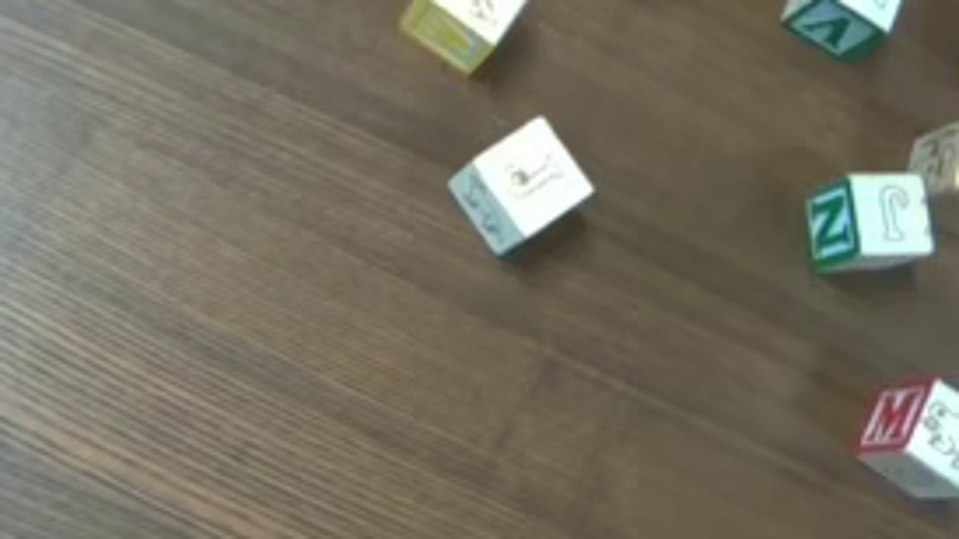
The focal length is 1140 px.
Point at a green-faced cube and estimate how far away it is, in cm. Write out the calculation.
Pixel: (869, 208)
Edge pixels: (811, 228), (925, 214)
Apparent size = √((925 − 811)² + (228 − 214)²) = 115 px
Real size ≈ 3.8 cm
Depth = focal length × real size / apparent size = 1140 × 3.8 / 115 = 37.7 cm
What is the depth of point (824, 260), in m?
0.41
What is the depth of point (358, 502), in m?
0.36
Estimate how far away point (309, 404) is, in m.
0.36
